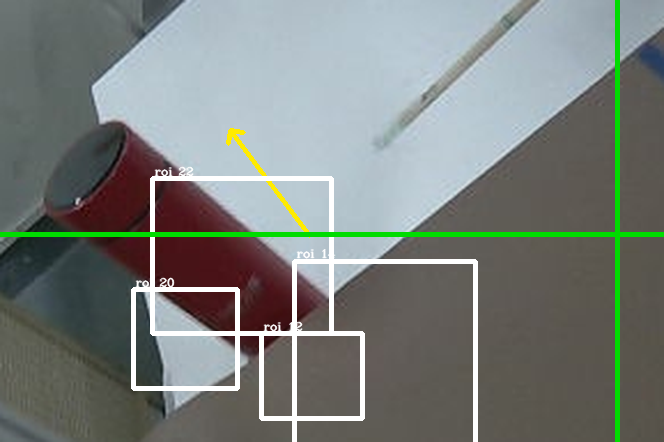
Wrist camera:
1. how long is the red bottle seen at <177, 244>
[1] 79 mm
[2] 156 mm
2
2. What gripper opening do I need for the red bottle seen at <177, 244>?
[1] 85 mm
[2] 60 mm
2
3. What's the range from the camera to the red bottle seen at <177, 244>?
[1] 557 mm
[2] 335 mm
1
